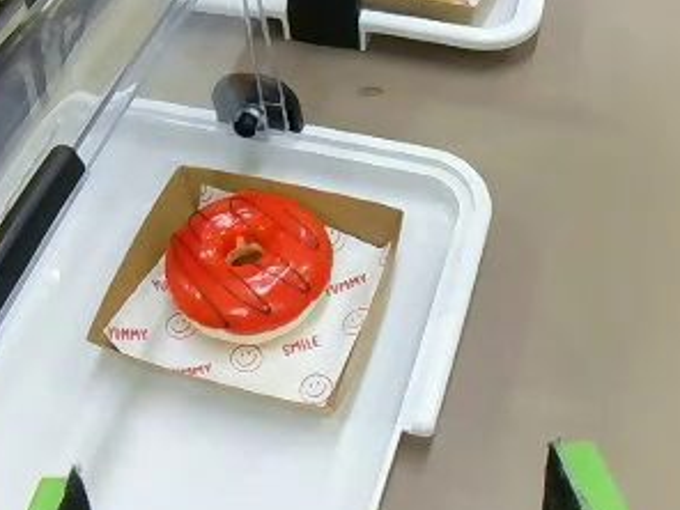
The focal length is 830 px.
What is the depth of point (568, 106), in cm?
55.3
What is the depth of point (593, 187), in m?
0.51
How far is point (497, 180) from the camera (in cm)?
52.0
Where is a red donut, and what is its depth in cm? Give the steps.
Location: (249, 263)
Opposite edges: (192, 321), (305, 209)
Size in pixels = sqrt((305 - 192)**2 + (321 - 209)**2) = 159 px
Real size ~ 9.1 cm
Distance from the camera = focal length * real size / size in pixels = 830 * 9.1 / 159 = 47.5 cm
